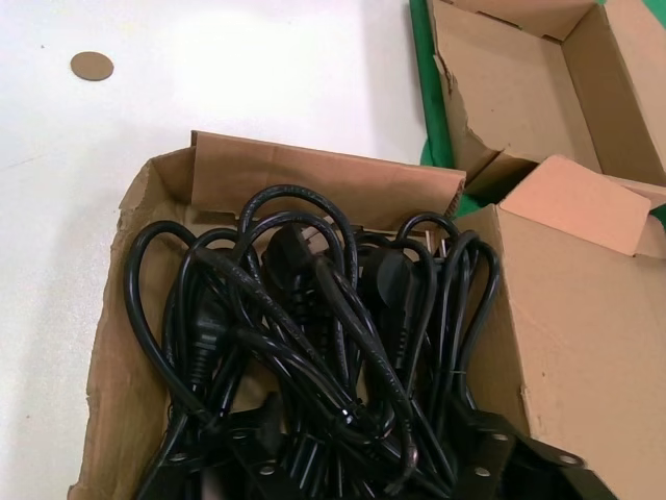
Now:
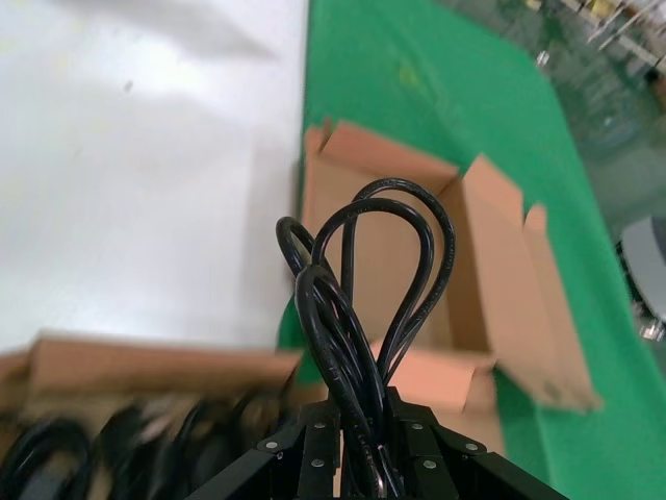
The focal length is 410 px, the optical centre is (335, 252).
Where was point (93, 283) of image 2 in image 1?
[223, 119]
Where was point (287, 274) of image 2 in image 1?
[419, 115]
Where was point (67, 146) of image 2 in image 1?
out of view
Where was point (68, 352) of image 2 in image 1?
[226, 154]
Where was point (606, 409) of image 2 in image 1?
out of view
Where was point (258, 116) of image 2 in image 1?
out of view
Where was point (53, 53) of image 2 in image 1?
out of view
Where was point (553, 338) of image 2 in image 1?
out of view
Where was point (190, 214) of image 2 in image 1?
[308, 54]
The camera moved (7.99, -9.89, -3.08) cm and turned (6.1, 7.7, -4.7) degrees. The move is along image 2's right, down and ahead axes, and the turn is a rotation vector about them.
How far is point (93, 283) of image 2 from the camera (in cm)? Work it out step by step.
Match in image 1: (223, 119)
Lens distortion: small
With the camera's turn undone = (223, 119) rotated by (-6.1, -7.7, 4.7) degrees = (176, 150)
Disparity in y = 150 - 283 = -133 px
Pixels from centre = 150 - 252 = -102 px
Depth = (focal length · move down - pixels from centre · move ahead) / disparity = (410 · (-9.89) - (-102) · (-3.08)) / (-133) = (-4054.9 - 314.16) / (-133) = -4369.06 / (-133) = 32.9 cm
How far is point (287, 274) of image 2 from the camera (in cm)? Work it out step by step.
Match in image 1: (419, 115)
Lens distortion: small
With the camera's turn undone = (419, 115) rotated by (-6.1, -7.7, 4.7) degrees = (370, 169)
Disparity in y = 169 - 274 = -105 px
Pixels from centre = 169 - 252 = -83 px
Depth = (focal length · move down - pixels from centre · move ahead) / disparity = (410 · (-9.89) - (-83) · (-3.08)) / (-105) = (-4054.9 - 255.64) / (-105) = -4310.54 / (-105) = 41.1 cm
